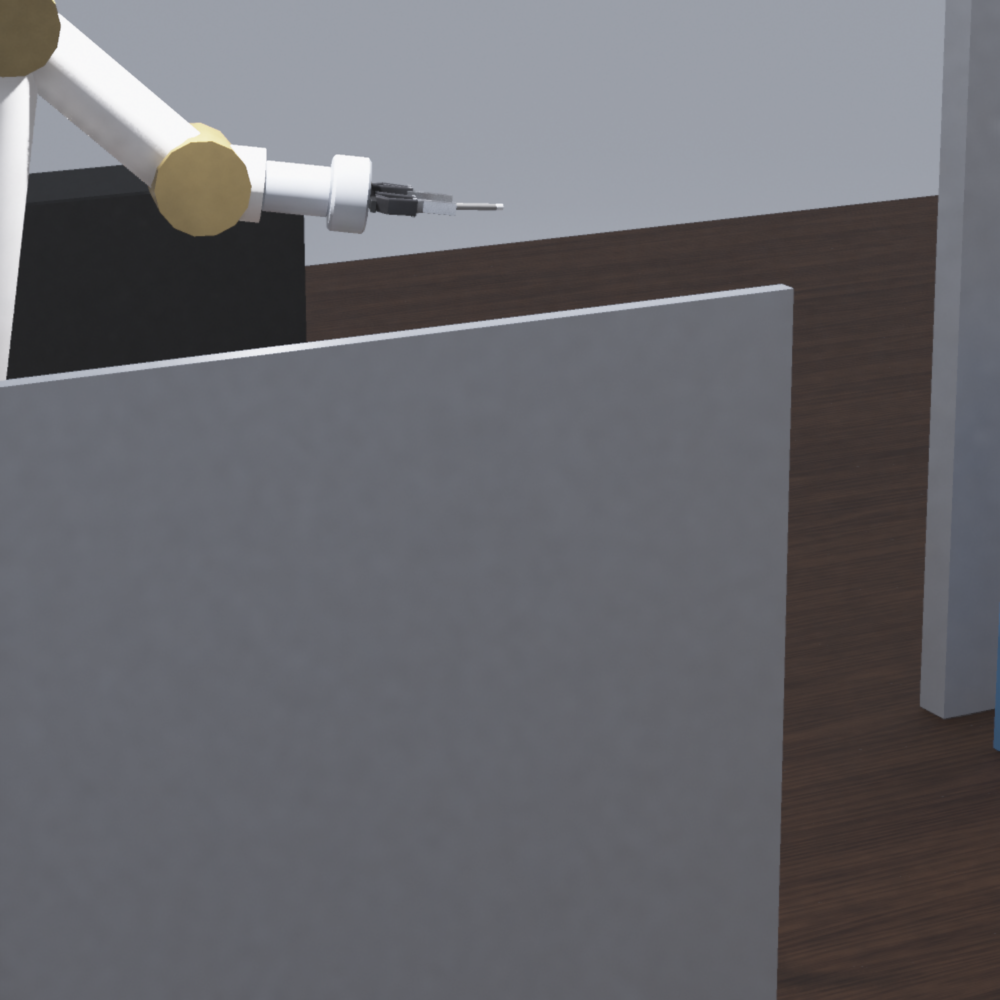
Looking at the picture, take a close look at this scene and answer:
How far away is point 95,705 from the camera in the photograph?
2.769 m

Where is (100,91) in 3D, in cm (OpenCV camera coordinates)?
(-41.8, -42.7, 342.2)

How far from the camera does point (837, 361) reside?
7.407 meters

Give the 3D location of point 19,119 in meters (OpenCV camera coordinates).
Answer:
(-0.500, -0.396, 3.407)

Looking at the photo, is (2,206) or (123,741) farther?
(2,206)

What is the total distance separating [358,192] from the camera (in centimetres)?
350.5

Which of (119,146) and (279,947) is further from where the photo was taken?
(119,146)

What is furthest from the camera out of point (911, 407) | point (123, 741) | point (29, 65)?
point (911, 407)

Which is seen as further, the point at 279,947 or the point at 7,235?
the point at 7,235

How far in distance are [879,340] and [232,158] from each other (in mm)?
4291

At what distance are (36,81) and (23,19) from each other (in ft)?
0.257

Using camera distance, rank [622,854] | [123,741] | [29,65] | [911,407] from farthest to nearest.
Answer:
1. [911,407]
2. [29,65]
3. [622,854]
4. [123,741]

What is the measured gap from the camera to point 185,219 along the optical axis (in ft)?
11.407

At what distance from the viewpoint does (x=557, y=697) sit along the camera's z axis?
298.8 centimetres

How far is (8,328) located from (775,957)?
1.052m

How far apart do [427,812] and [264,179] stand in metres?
0.847

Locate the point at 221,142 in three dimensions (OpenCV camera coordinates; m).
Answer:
(-0.296, -0.380, 3.482)

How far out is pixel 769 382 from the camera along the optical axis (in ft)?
9.875

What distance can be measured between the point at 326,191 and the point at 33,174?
6.398 ft

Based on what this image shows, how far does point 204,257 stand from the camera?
17.395 ft

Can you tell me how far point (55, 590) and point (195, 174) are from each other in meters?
0.853

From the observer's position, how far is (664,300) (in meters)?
2.950

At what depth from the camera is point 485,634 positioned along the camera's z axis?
9.626 ft
